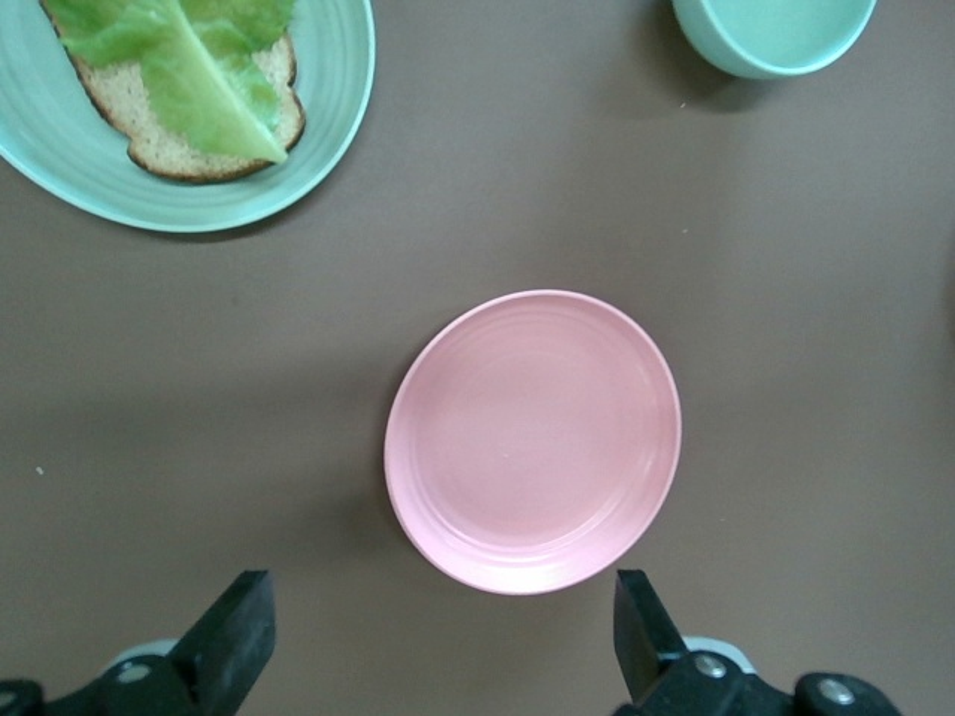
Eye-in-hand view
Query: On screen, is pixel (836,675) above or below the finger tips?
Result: Below
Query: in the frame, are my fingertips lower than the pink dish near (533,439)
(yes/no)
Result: Yes
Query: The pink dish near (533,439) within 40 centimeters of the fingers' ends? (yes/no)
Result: Yes
